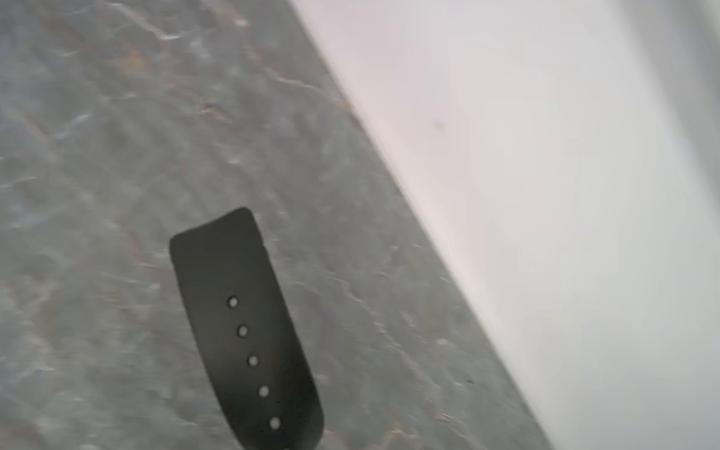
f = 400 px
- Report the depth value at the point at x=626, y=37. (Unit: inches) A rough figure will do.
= 11
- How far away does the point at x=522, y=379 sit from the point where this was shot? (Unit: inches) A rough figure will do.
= 15
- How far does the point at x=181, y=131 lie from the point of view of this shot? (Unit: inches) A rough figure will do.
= 8
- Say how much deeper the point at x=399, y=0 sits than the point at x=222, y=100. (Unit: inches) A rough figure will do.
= 3
